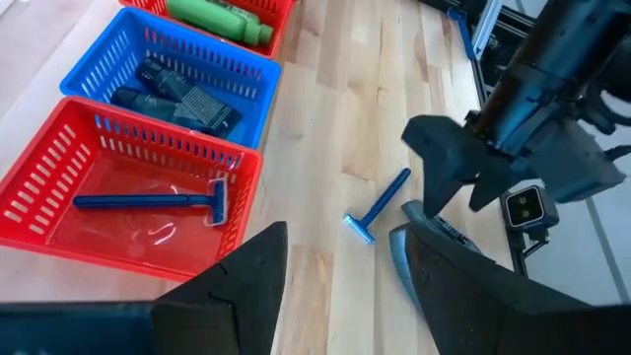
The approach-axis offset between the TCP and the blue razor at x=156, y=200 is 14.4 centimeters.
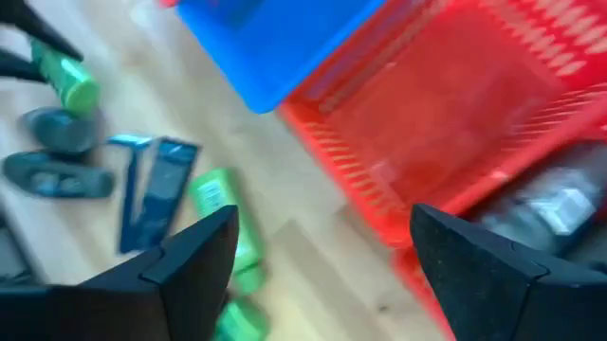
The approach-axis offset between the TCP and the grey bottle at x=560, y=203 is 4.9 centimeters.
